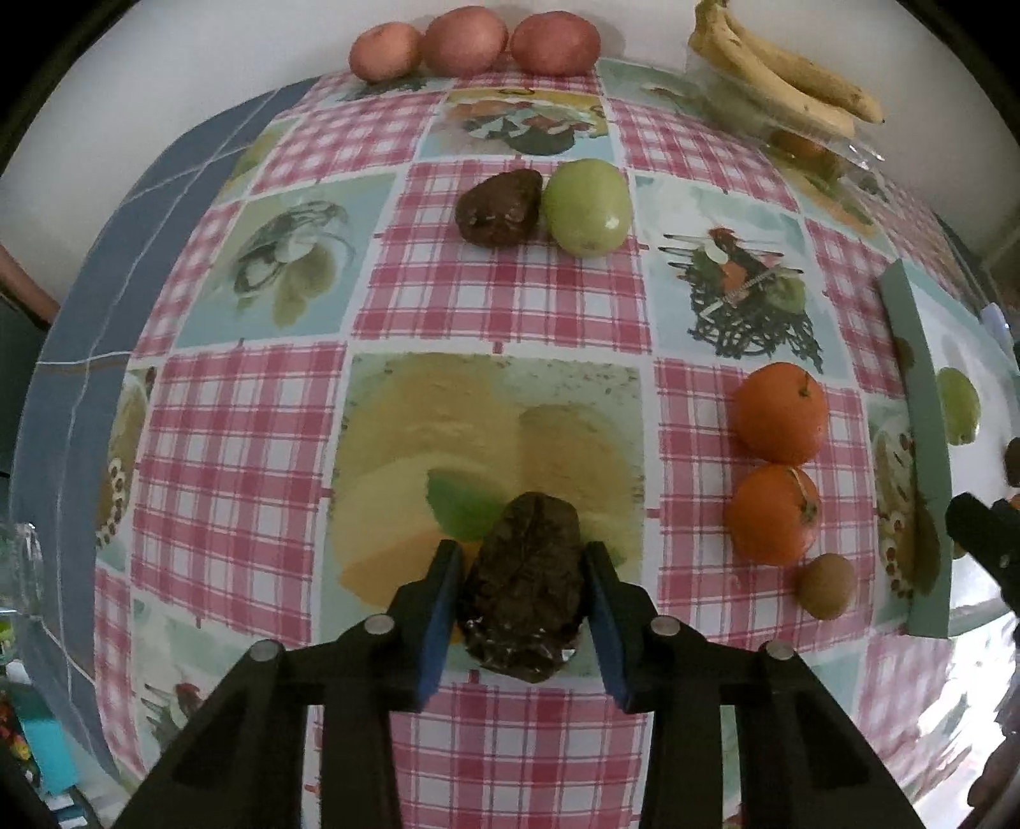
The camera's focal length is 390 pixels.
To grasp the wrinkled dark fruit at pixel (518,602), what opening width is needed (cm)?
Approx. 3.1 cm
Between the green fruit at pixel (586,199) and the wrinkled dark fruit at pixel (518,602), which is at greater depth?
The green fruit
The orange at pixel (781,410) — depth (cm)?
Approx. 11.3 cm
